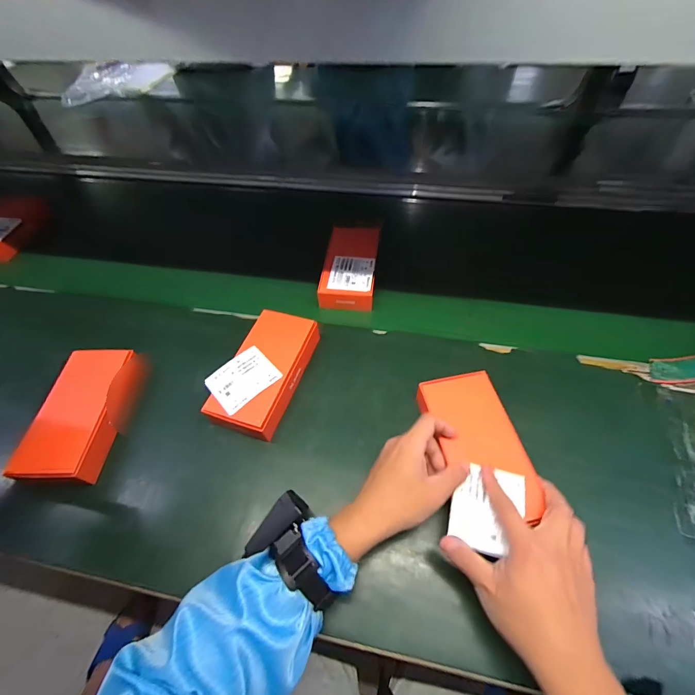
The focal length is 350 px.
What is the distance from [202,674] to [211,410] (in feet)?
0.839

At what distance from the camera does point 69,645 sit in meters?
1.047

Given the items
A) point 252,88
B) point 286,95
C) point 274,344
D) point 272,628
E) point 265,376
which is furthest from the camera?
point 286,95

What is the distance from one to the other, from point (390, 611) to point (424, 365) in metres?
0.297

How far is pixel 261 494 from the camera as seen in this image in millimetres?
419

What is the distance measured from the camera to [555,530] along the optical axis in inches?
13.48

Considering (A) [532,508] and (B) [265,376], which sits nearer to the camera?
(A) [532,508]

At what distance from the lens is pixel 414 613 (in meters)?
0.356

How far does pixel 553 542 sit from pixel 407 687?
378 millimetres

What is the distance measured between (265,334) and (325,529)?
0.292 meters

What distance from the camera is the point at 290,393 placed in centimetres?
49.0

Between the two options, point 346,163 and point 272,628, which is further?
point 346,163

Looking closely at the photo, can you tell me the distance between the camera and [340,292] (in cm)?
58.6

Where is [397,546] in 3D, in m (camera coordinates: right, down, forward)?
(0.056, 0.223, 0.394)

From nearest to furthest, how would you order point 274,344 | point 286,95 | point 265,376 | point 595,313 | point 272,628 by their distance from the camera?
point 272,628 → point 265,376 → point 274,344 → point 595,313 → point 286,95

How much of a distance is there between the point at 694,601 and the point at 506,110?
230.8 centimetres

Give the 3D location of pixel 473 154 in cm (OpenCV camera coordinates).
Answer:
(76.6, -117.3, 213.2)

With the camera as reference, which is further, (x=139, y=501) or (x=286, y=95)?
(x=286, y=95)

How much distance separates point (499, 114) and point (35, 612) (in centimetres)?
284.2

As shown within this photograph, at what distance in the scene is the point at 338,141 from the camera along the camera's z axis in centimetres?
172.8

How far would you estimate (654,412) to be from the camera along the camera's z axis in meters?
0.491

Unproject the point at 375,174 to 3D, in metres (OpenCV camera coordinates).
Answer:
(0.146, -0.919, 1.860)

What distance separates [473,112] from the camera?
1.986 meters
